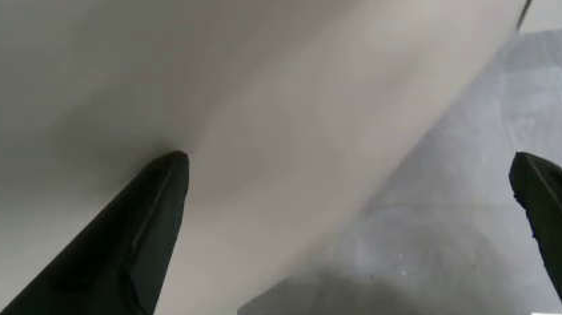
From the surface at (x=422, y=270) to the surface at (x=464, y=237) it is 0.080m.
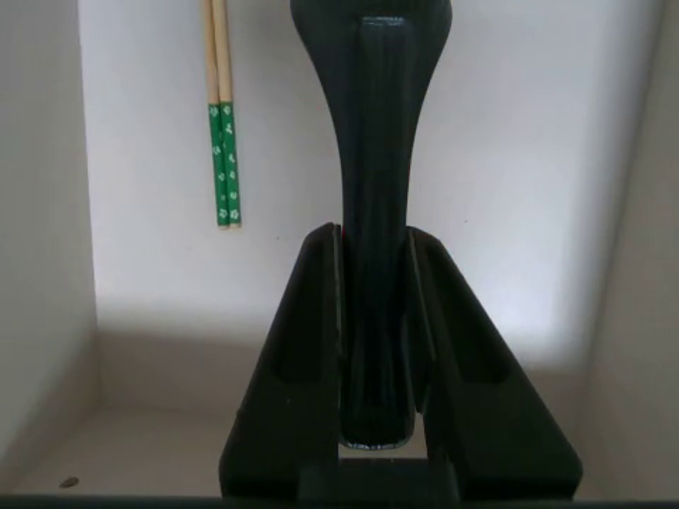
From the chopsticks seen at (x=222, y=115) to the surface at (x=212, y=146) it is 0.020m.
